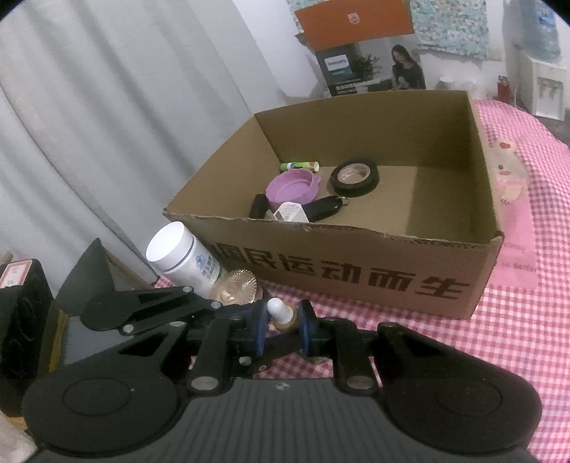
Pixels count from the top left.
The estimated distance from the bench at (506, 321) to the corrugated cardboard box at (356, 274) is 14.1 centimetres.
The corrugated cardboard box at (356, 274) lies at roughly 19.0 centimetres from the camera.
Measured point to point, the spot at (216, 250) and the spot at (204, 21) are 142.9 centimetres apart.
